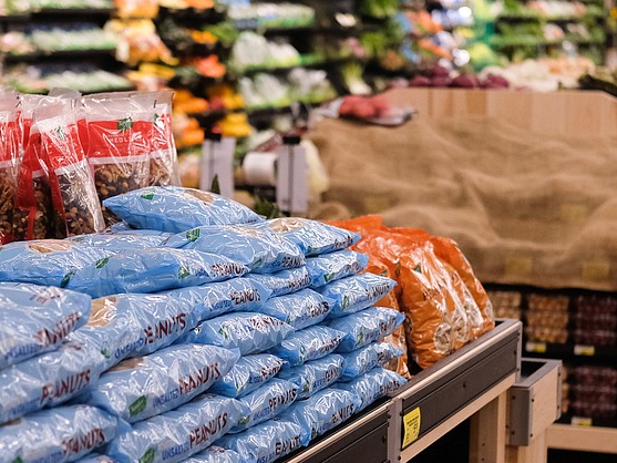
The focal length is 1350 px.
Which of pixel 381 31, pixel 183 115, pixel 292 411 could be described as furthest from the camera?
pixel 381 31

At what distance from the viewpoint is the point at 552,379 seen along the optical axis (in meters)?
3.26

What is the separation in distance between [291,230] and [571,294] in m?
3.18

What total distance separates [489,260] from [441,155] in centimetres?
68

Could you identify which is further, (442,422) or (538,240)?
(538,240)

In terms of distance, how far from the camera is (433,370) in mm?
2552

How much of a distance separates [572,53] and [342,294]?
13789 mm

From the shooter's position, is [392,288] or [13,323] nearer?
[13,323]

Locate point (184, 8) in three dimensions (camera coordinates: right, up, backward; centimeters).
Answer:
(-73, 132, -798)

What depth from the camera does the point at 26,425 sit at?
145cm

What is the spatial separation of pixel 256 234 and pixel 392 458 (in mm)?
481

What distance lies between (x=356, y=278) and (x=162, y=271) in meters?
0.56

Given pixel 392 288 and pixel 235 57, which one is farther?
pixel 235 57

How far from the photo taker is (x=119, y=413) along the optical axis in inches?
62.8

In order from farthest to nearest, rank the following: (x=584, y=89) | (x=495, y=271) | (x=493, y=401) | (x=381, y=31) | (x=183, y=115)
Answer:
(x=381, y=31)
(x=183, y=115)
(x=584, y=89)
(x=495, y=271)
(x=493, y=401)

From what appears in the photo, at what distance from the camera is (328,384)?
216cm

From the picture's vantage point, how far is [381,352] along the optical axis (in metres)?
2.31

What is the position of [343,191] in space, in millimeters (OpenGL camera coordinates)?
(145, 166, -5542)

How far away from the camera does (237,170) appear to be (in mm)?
5522

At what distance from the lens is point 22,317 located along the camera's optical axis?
1.50m

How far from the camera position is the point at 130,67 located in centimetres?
772

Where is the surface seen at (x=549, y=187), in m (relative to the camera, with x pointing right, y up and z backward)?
(0.95, 0.17, -5.32)

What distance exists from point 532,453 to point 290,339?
1.28 meters
